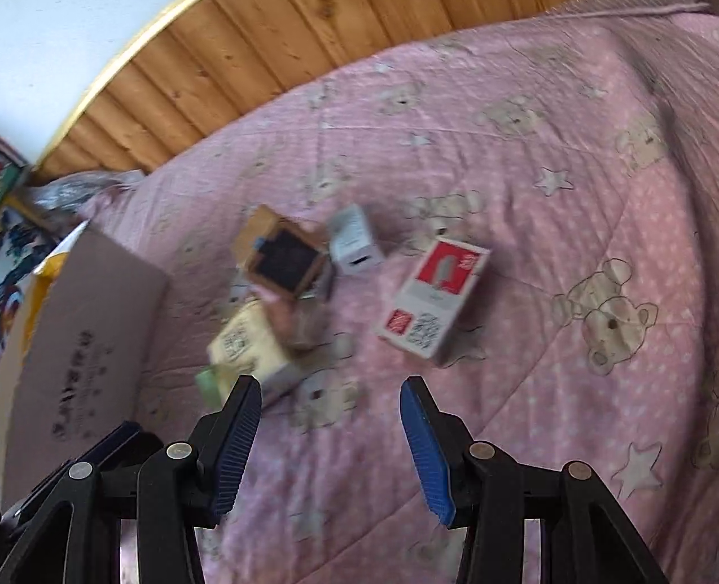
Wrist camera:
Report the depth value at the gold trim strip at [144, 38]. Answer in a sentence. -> That's 349 mm.
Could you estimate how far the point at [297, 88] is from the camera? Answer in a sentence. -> I'd say 446 mm.
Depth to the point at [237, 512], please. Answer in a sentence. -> It's roughly 181 mm from the lens.
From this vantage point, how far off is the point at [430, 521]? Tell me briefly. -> 141 mm.
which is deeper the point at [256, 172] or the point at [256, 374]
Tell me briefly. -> The point at [256, 172], I'd say.
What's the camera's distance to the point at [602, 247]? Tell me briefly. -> 168 mm from the camera.
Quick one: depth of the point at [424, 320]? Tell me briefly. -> 180 mm or so.
